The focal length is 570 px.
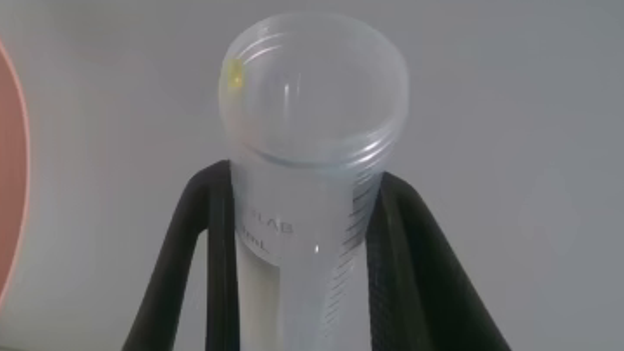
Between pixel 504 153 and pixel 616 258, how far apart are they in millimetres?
98

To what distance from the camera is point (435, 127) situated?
0.310 metres

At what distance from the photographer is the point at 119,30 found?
11.30 inches

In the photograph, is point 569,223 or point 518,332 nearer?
point 569,223

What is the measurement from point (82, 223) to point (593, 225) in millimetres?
298

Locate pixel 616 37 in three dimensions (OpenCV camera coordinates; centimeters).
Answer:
(14.5, -6.6, 29.1)

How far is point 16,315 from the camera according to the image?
36.1 cm

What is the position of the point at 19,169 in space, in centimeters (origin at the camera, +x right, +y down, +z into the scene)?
(-12.9, -0.3, 23.8)

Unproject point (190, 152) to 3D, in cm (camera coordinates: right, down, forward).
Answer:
(-6.9, -1.3, 31.4)

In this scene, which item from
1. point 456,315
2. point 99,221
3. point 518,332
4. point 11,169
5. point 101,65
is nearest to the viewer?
point 456,315

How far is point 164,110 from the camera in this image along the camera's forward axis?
0.999 feet

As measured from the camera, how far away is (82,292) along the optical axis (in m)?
0.353

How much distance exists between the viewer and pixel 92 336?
1.202 feet

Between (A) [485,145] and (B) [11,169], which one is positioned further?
(A) [485,145]

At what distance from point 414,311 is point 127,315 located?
12.34 inches

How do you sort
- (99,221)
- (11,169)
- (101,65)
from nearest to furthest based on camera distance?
(11,169) < (101,65) < (99,221)

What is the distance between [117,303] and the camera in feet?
1.167

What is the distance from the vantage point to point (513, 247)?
34.1cm

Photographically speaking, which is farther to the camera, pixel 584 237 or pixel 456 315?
pixel 584 237

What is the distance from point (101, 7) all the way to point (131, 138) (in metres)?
0.070

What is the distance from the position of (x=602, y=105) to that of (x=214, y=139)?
0.201m

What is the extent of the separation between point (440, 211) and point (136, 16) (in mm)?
196

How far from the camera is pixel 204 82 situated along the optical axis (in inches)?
11.74
